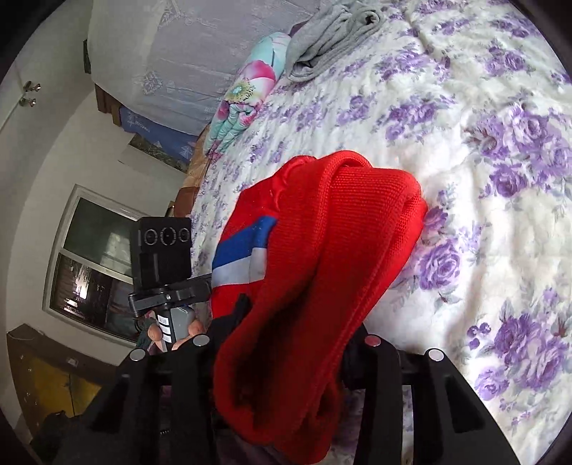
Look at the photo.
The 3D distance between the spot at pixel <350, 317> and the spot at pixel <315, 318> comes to 1.4 centimeters.
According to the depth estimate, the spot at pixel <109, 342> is 130.3 centimeters from the camera.
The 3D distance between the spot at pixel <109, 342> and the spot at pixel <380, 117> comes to 220.9 centimeters.
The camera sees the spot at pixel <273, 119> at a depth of 40.0 centimeters.
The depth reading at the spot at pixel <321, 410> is 7.4 centimeters.
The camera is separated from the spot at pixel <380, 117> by 14.3 centimeters.
